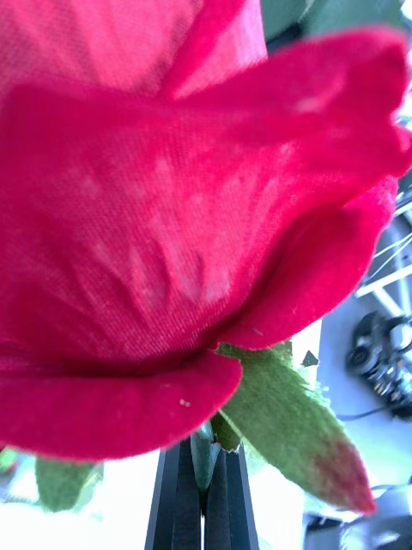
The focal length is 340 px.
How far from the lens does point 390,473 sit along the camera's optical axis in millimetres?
1928

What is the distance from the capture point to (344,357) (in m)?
2.224

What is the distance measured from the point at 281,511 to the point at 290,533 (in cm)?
2.3

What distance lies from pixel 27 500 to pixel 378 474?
2.158 meters

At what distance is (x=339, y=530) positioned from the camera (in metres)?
0.540

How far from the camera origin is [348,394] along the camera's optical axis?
6.725ft

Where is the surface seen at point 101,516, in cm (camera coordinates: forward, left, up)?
(27.6, 8.5, -20.0)

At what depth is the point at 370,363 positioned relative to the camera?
2137 mm

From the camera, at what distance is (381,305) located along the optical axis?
2985 mm

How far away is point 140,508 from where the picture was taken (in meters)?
0.298

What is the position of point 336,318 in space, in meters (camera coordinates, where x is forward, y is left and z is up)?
(2.410, -0.952, -0.309)

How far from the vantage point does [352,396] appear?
2.065m

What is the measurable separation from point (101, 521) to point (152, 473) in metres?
0.057

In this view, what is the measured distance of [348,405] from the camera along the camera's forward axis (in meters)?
1.999

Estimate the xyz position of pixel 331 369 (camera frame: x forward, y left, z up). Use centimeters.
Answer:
(206.3, -78.4, -58.3)
